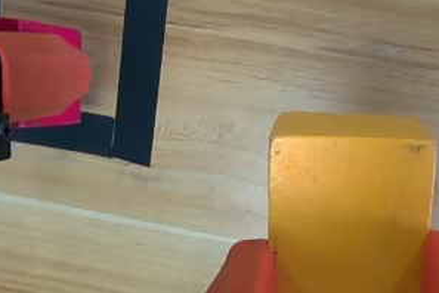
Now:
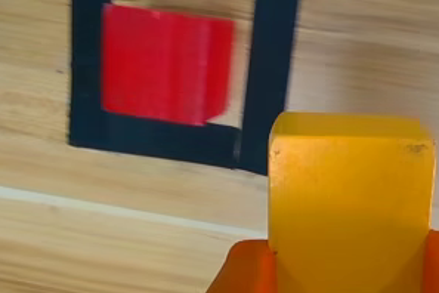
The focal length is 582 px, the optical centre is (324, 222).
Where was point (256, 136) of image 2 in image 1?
[130, 126]
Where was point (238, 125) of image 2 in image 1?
[113, 115]
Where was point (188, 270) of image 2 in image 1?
[69, 256]
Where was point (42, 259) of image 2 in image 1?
out of view
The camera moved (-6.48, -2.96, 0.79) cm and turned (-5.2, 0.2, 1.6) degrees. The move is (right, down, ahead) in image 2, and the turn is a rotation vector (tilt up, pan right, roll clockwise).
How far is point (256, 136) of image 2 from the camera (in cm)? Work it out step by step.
In image 1: (130, 126)
Lens distortion: small
Without the rotation = (130, 126) rotated by (5.2, -0.2, -1.6) degrees = (121, 76)
Disparity in x = 121 - 256 = -135 px
Pixels from centre = 121 - 324 = -203 px
Depth = (focal length * move right - pixels from centre * move ahead) / disparity = (582 * (-6.48) - (-203) * 0.79) / (-135) = (-3771.36 - (-160.37)) / (-135) = -3610.99 / (-135) = 26.7 cm
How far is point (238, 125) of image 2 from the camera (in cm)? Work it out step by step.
In image 1: (113, 115)
Lens distortion: small
Without the rotation = (113, 115) rotated by (5.2, -0.2, -1.6) degrees = (103, 65)
Disparity in x = 103 - 238 = -135 px
Pixels from centre = 103 - 324 = -221 px
Depth = (focal length * move right - pixels from centre * move ahead) / disparity = (582 * (-6.48) - (-221) * 0.79) / (-135) = (-3771.36 - (-174.59)) / (-135) = -3596.77 / (-135) = 26.6 cm
